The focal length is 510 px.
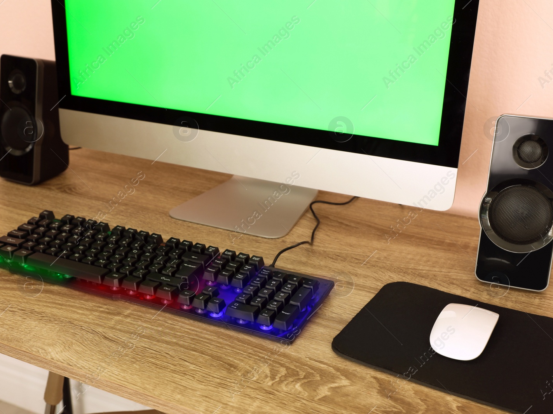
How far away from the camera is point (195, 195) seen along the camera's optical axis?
100 centimetres

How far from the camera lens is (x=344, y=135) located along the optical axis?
78cm

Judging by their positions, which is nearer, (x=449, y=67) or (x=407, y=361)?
(x=407, y=361)

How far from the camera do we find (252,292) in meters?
0.61

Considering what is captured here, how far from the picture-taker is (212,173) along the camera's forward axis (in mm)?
1115

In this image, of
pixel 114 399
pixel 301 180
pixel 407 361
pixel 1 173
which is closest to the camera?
pixel 407 361

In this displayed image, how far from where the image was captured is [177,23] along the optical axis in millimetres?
830

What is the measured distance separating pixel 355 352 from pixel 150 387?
0.72ft

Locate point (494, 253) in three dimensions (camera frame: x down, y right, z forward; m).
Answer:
(0.06, 0.30, 0.72)

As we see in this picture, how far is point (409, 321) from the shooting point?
61 cm

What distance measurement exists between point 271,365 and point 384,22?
19.1 inches

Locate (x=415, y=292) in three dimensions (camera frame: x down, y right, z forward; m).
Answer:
(0.11, 0.18, 0.68)

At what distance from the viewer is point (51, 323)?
599mm

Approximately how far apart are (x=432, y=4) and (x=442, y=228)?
381 mm

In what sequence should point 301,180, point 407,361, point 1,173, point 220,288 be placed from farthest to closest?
1. point 1,173
2. point 301,180
3. point 220,288
4. point 407,361

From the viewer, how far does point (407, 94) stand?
735 millimetres

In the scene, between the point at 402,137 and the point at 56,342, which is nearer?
the point at 56,342

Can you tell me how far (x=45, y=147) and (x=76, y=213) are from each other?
0.68 feet

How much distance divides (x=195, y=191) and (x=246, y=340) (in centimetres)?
49

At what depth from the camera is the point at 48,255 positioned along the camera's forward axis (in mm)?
699

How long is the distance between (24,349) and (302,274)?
1.11 feet

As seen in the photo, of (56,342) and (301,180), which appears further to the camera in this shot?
(301,180)

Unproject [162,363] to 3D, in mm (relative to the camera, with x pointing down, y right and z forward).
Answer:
(166, -120, 536)
